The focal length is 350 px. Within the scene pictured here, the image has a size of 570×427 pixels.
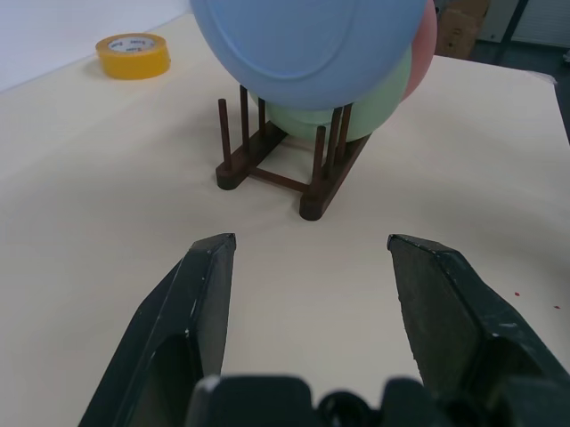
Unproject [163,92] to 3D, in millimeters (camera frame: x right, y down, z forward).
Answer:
(-177, -181, 509)

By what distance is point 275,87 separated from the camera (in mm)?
269

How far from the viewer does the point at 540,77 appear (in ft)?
1.937

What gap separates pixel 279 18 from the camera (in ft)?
0.773

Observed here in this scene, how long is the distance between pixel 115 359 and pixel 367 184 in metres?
0.338

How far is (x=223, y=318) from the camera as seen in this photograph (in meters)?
0.080

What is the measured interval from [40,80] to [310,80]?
478mm

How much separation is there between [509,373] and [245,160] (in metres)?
0.325

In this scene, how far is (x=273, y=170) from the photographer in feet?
1.259

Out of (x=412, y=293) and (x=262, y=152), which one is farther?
(x=262, y=152)

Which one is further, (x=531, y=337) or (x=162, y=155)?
(x=162, y=155)

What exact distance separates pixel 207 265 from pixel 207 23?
245 millimetres

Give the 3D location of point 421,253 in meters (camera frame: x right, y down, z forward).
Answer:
(0.033, 0.009, 0.083)

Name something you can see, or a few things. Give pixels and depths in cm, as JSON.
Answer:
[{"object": "yellow tape roll", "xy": [134, 55], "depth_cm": 51.0}]

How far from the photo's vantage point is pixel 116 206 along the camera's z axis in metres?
0.329

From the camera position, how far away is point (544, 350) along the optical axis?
62mm

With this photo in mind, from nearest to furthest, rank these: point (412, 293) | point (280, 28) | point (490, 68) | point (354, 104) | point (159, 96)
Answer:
1. point (412, 293)
2. point (280, 28)
3. point (354, 104)
4. point (159, 96)
5. point (490, 68)

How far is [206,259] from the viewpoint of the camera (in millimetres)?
75
